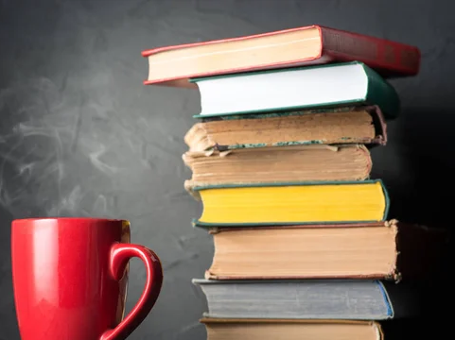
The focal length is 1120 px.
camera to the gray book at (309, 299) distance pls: I'd say 0.805m.
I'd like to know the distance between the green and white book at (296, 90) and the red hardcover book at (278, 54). Somewhere around 0.030m.
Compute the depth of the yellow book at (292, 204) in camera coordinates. Close to 0.818m.
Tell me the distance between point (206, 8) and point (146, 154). approx 0.138m
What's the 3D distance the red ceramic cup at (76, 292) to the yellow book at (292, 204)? About 0.179m, straight-line.
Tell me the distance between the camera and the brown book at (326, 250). 0.805m or so.
